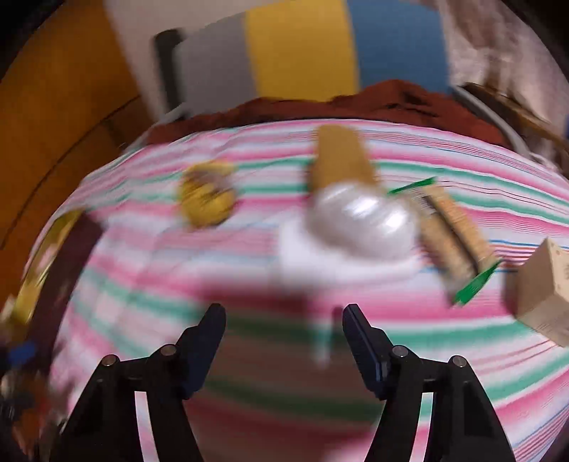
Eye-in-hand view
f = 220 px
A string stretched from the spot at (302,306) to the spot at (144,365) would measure 10.0 cm.
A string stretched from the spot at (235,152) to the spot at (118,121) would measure 120.0 cm.
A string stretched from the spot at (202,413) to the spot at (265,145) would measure 29.5 cm.
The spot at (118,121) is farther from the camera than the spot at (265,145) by 55.7 cm.
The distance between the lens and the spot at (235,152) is 27.1 cm.
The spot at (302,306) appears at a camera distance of 13.7 cm.
